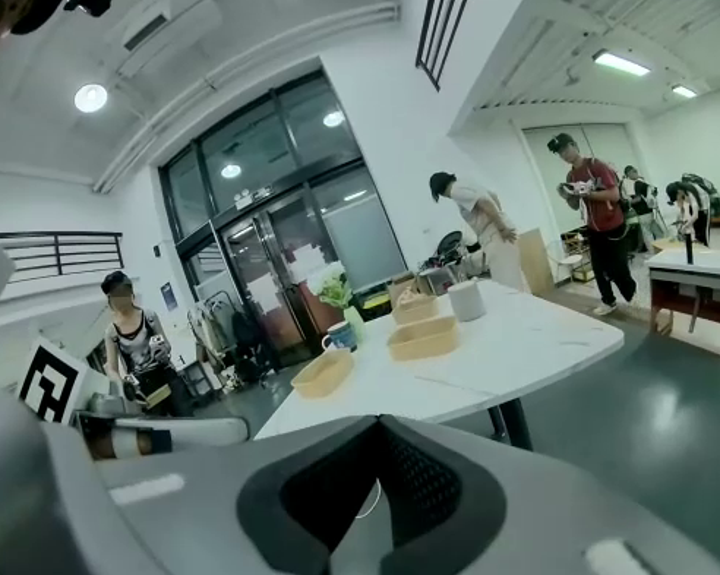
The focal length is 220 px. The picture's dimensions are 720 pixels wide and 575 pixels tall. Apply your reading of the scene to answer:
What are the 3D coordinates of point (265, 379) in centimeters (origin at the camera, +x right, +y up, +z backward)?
(-153.7, -144.7, -325.9)

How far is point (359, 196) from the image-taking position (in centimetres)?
323.0

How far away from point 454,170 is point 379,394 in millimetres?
3235

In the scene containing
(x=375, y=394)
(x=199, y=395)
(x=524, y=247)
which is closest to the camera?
(x=375, y=394)

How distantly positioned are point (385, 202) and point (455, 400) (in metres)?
2.98

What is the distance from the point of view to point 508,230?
4.940 ft

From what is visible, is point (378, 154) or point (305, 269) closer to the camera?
point (378, 154)

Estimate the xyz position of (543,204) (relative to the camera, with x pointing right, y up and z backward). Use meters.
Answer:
(2.731, 1.334, -2.633)

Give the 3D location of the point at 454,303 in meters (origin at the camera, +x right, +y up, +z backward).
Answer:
(0.253, -0.041, -0.560)

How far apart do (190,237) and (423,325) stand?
14.347 feet

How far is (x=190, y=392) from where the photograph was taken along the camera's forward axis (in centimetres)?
322.9

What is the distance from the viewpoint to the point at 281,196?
3286mm

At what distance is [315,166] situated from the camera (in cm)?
312.8

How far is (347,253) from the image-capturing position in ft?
10.88

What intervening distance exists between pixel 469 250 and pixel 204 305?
3834mm

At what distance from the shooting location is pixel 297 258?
335.8 cm

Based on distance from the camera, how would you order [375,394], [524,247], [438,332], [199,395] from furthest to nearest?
[199,395]
[524,247]
[438,332]
[375,394]

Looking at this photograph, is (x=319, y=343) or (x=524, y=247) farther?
(x=319, y=343)

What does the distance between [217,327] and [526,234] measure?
481.9 cm

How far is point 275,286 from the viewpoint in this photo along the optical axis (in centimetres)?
341.9

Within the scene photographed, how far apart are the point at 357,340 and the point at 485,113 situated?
12.198 feet

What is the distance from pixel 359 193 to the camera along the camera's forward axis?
3226 mm

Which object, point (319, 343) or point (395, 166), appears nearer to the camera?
point (395, 166)
